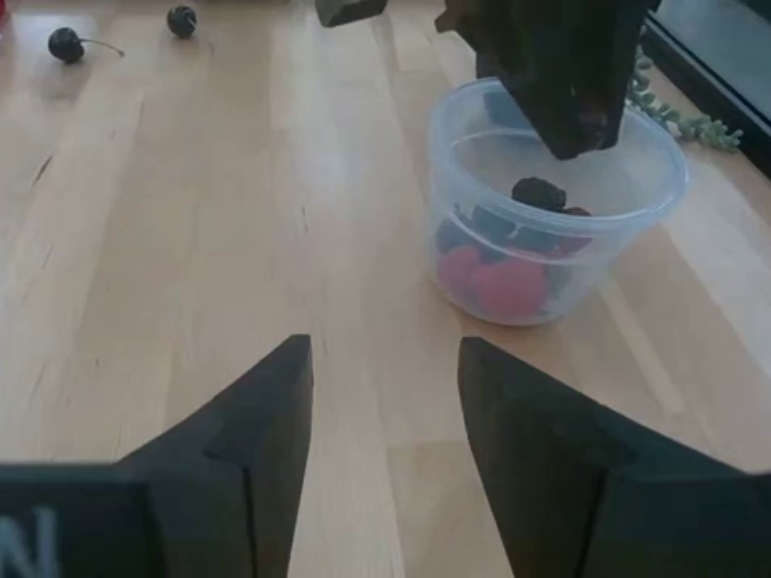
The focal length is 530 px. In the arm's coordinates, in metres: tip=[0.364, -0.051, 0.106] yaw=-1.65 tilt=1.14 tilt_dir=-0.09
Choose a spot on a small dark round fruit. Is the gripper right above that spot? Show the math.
Small dark round fruit: pixel (180, 24)
Spot straight below the gripper: (350, 562)
Offset right in the picture ~ -0.139 m
Offset up in the picture ~ 0.403 m
Picture right, in the arm's axes = (cos(yaw), sin(yaw)) = (cos(-1.65), sin(-1.65)) = (-0.079, -0.997)
Picture up, in the arm's axes = (-sin(yaw), cos(yaw)) = (0.997, -0.079)
Move = offset right * picture right + offset up * picture up = -0.139 * (-0.079, -0.997) + 0.403 * (0.997, -0.079) = (0.413, 0.107) m
Target = tip + move = (0.364, -0.051) + (0.413, 0.107) = (0.777, 0.056) m
Distance to move = sqrt(0.413**2 + 0.107**2) = 0.427 m
Lined up (within 0.02 m)? 0.427 >= 0.02, so no
